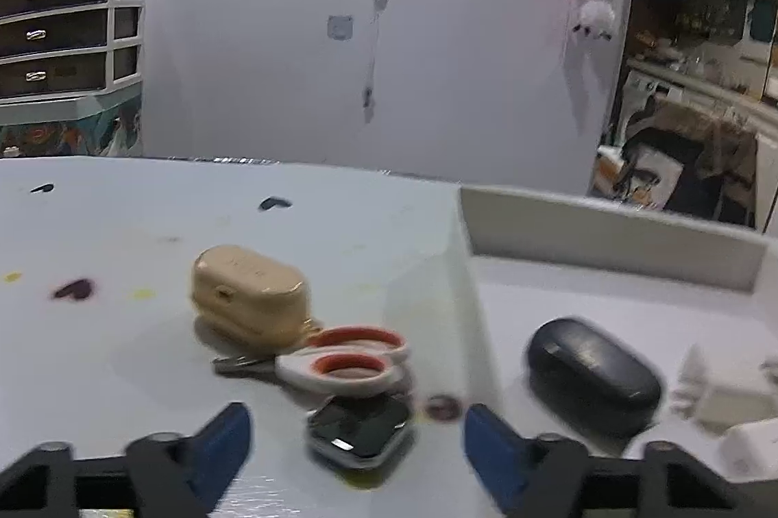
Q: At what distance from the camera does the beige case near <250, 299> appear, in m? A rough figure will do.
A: The camera is 0.25 m from the beige case near <250, 299>.
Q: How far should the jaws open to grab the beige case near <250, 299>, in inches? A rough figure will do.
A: Close to 2 in.
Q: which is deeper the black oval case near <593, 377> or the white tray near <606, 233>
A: Probably the white tray.
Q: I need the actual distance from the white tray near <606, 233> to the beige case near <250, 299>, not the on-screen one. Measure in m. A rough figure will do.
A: Looks like 0.29 m.
